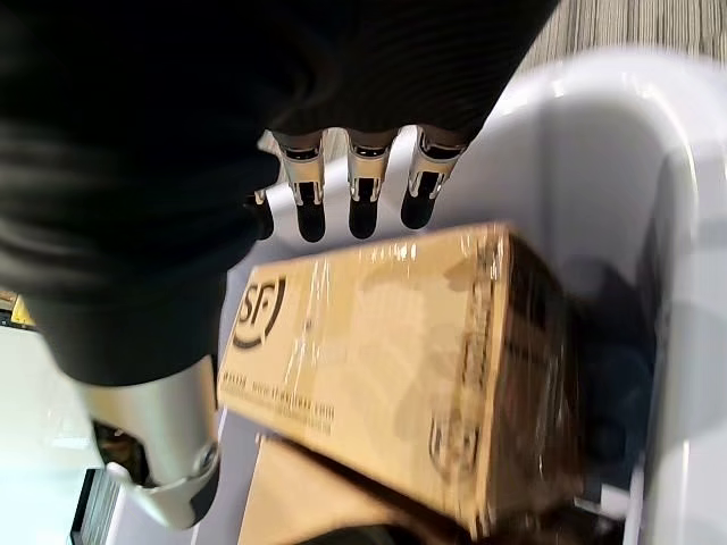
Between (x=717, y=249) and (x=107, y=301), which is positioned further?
(x=717, y=249)

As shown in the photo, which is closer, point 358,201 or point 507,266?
point 358,201

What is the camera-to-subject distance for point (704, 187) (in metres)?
0.102

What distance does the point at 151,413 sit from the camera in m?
0.063

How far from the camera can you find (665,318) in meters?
0.105

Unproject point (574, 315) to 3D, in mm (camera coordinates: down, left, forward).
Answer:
(19, -174, 274)

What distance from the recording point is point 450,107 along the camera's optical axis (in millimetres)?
78

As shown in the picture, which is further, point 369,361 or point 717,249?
point 369,361

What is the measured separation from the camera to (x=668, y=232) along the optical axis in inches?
4.38

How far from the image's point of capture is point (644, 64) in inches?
4.81

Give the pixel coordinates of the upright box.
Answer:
(386,340)

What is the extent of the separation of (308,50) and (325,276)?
0.768 feet

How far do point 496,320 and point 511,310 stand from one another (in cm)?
1.3

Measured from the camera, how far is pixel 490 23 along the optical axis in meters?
0.058

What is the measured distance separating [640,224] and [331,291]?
18.7 centimetres

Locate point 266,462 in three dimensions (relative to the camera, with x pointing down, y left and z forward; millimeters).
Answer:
(159, 73, 330)

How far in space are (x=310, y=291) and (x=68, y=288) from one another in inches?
9.50

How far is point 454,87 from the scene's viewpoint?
0.072 m
